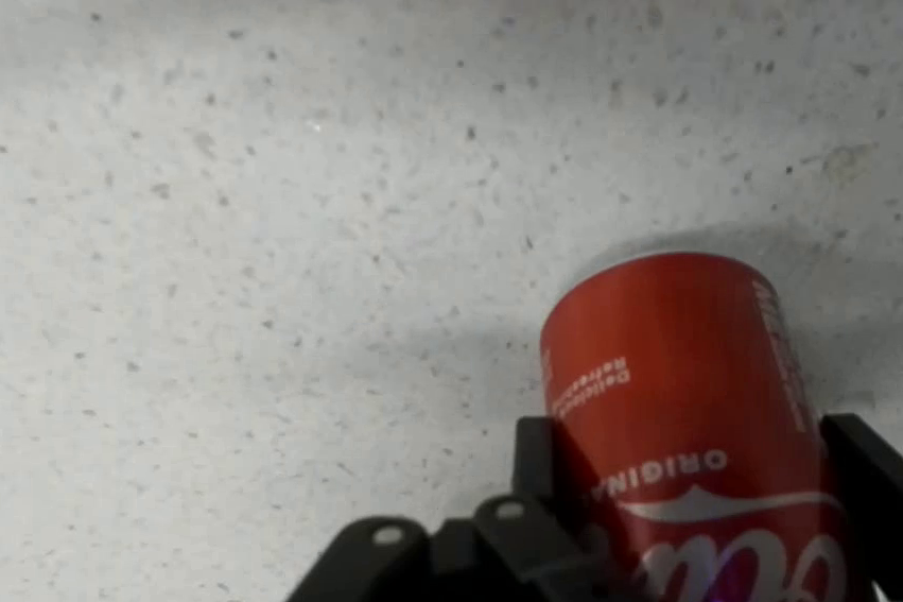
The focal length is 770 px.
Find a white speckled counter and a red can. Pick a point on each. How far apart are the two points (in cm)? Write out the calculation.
White speckled counter: at (180, 320), depth ~ 18.0 cm
Red can: at (673, 340), depth ~ 15.3 cm
Difference across the image ~ 11.0 cm
Depth difference = 18.0 - 15.3 = 2.7 cm
Distance = sqrt(difference across the image**2 + depth difference**2) = sqrt(11.0**2 + 2.7**2) = 11.3 cm
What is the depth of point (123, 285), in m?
0.172
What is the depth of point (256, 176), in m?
0.159
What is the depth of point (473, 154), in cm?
16.1
